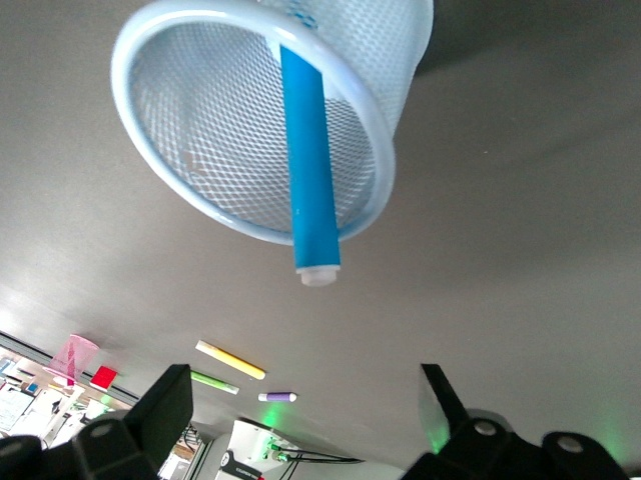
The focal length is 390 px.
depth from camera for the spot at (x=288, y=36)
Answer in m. The depth is 0.084 meters.
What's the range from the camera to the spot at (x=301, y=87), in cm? Somewhere near 12.8 centimeters.
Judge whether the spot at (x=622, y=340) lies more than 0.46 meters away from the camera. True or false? false
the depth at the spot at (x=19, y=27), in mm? 240 millimeters, roughly.
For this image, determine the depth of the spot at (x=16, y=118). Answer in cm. The depth is 32.0 centimeters.
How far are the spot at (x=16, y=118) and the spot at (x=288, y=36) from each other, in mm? Close to 347 millimeters.
